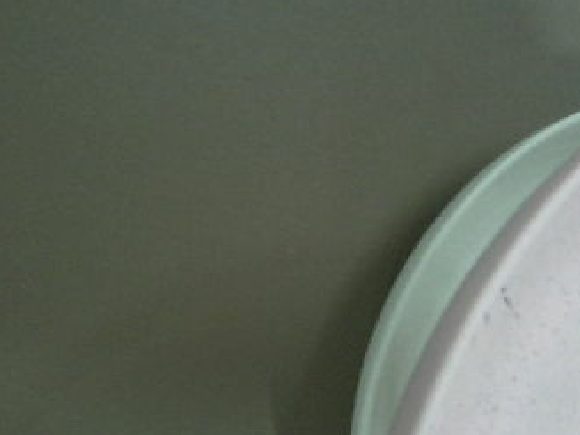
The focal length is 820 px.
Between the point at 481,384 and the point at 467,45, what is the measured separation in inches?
4.57

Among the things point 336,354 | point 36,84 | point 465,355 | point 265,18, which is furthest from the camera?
point 336,354

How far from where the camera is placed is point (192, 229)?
8.76 inches

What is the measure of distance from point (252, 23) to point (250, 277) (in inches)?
2.75

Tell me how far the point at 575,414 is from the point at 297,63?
0.117m

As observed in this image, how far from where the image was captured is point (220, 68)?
0.222 metres

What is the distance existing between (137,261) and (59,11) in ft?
0.216

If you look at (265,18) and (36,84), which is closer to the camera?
(36,84)

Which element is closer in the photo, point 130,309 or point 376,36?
point 130,309

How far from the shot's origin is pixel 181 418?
228mm

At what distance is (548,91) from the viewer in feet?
0.889

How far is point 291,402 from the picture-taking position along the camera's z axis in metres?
0.242

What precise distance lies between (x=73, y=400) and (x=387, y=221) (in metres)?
0.103

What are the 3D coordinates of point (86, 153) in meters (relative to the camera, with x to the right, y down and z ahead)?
(-0.051, -0.016, 0.209)

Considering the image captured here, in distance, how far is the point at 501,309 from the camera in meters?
0.181

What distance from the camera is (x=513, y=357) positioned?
18.5cm

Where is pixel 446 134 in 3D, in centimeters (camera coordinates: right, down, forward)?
(4.8, -2.6, 25.5)

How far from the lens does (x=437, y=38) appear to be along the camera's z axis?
249 millimetres

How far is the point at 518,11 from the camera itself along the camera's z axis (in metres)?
0.261

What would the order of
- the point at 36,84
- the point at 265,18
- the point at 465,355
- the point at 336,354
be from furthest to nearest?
the point at 336,354, the point at 265,18, the point at 36,84, the point at 465,355

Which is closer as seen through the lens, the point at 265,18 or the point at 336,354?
the point at 265,18

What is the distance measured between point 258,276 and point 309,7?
0.251 feet

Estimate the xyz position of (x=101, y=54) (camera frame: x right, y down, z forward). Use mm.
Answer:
(-47, -41, 208)
